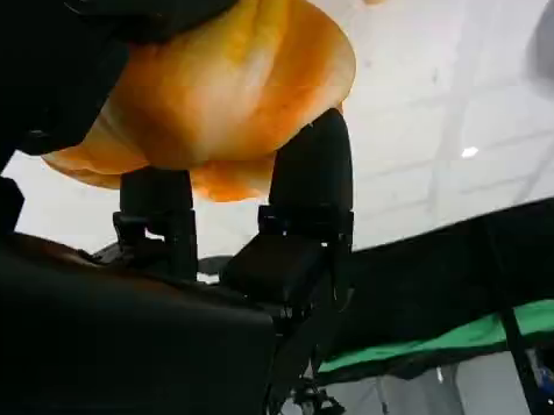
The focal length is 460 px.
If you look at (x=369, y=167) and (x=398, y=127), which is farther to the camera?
(x=369, y=167)

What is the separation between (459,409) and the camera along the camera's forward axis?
5.128ft

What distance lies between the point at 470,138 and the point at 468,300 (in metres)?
0.552

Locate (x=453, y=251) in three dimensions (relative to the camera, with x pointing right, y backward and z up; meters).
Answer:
(0.314, -0.807, -0.079)

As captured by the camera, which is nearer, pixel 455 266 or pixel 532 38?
pixel 532 38

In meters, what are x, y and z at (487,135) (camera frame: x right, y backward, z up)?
(0.139, -0.299, 0.048)

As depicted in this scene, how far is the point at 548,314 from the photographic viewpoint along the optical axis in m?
0.790

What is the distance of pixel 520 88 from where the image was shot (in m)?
0.250

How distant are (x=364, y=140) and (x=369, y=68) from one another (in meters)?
0.072

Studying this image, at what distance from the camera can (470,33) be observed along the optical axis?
0.660 feet

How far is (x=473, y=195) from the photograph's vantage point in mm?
413

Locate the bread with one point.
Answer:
[214, 92]

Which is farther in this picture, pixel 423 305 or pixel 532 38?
pixel 423 305

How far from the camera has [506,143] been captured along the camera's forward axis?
317 millimetres

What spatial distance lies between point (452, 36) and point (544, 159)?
0.208 meters

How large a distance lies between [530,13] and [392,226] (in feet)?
0.938

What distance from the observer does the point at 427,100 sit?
0.816 ft

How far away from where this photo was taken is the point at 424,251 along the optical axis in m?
0.826
